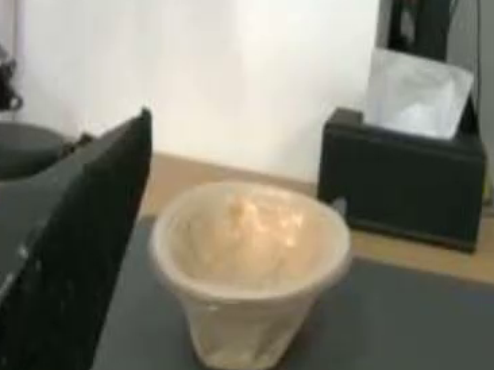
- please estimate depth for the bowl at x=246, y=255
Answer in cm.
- Looks like 57.4 centimeters.
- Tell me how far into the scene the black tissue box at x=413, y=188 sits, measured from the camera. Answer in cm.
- It's roughly 77.7 centimeters from the lens.
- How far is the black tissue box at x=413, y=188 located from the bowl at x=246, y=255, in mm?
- They're about 266 millimeters apart.
